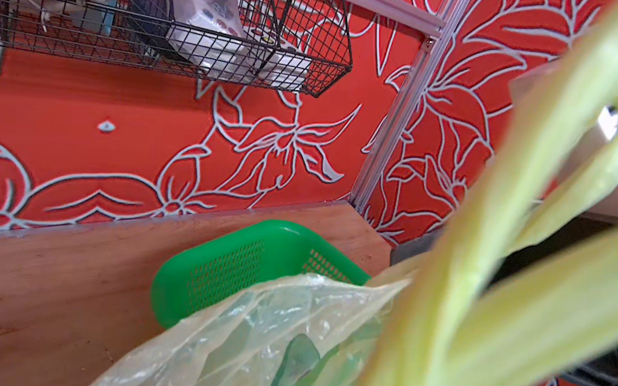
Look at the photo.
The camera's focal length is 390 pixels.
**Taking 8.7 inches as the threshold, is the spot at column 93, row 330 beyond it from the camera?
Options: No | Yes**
Yes

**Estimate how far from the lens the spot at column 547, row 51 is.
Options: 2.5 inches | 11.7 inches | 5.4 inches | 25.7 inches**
25.7 inches

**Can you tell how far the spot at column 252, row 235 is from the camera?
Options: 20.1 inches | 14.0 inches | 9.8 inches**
20.1 inches

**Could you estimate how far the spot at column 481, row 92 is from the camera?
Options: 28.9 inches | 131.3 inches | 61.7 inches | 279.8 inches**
28.9 inches

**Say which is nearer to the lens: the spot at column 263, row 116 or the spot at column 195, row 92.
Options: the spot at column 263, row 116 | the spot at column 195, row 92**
the spot at column 195, row 92

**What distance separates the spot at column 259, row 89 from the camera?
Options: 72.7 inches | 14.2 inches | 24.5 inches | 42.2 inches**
24.5 inches

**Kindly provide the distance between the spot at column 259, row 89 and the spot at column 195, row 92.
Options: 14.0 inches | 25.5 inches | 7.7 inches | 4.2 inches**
4.2 inches

